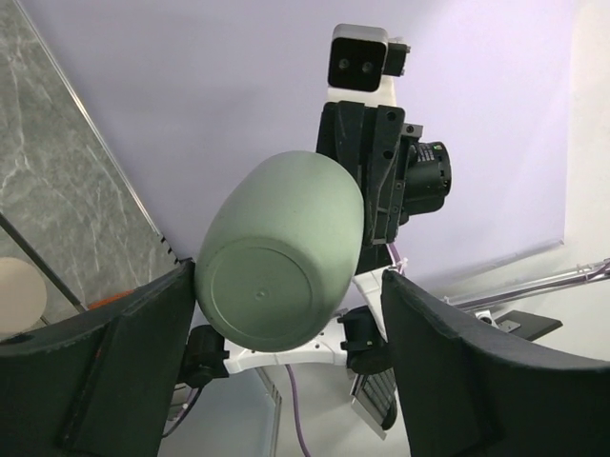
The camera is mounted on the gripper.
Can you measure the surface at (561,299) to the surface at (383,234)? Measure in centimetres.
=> Roughly 98.3 centimetres
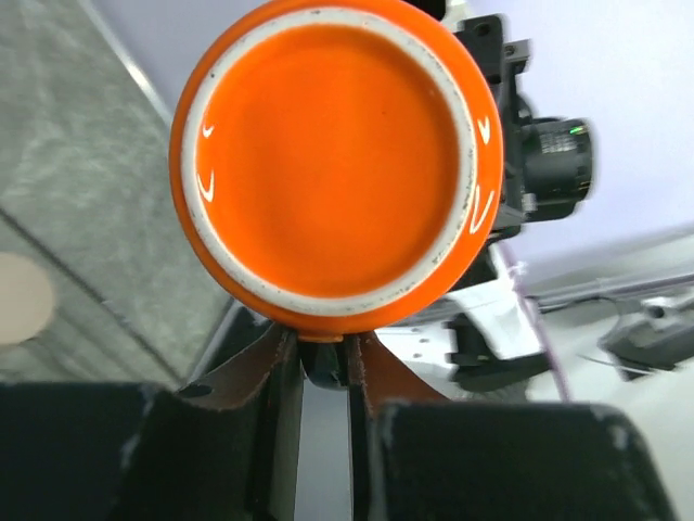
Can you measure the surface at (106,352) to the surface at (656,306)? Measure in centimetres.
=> Roughly 85.2 centimetres
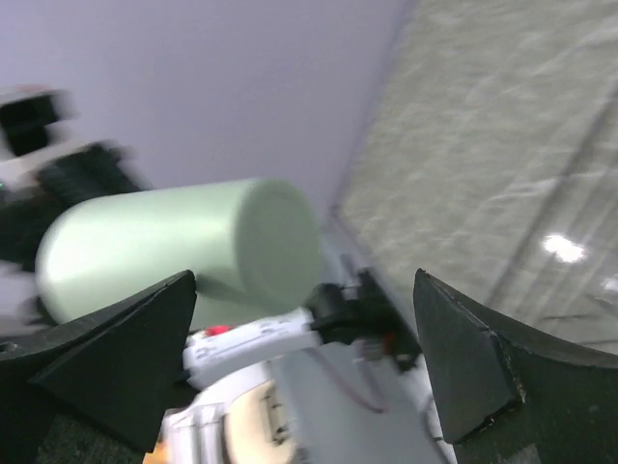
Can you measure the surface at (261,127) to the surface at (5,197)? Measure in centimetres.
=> Roughly 45.7 centimetres
